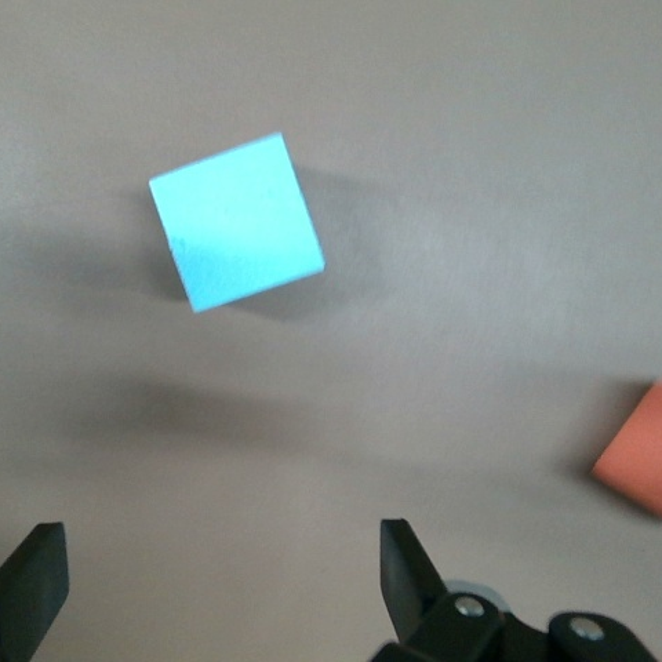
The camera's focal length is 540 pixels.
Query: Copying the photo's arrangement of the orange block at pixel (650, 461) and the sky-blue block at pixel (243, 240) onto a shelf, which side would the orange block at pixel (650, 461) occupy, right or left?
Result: right
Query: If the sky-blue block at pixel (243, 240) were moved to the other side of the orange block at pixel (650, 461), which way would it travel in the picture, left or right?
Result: right
